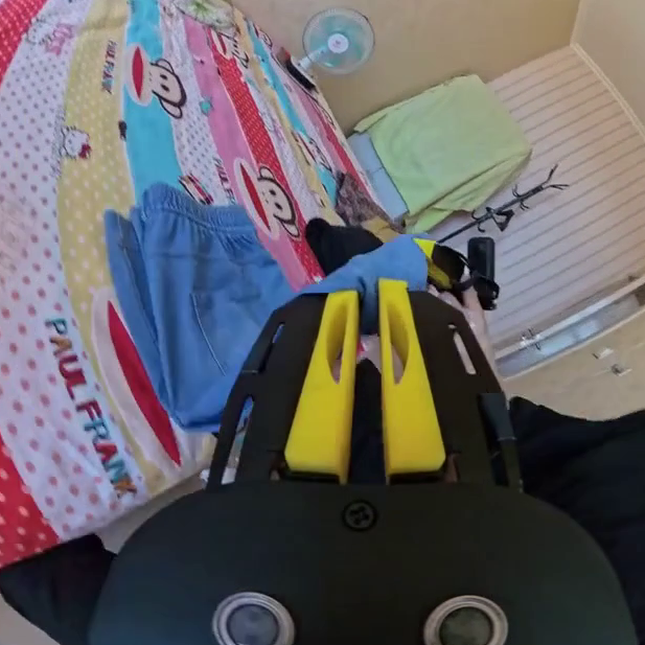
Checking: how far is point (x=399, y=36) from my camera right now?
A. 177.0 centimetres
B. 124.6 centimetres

B. 124.6 centimetres

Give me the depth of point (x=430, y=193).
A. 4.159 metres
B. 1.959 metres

B. 1.959 metres

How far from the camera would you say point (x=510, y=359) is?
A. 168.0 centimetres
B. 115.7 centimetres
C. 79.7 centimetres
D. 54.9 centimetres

A. 168.0 centimetres

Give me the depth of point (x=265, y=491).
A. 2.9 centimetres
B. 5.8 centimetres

B. 5.8 centimetres

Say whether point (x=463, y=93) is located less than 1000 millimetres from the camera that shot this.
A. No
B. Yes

A. No

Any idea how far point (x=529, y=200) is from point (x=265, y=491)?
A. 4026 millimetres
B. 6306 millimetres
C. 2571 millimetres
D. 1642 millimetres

C. 2571 millimetres

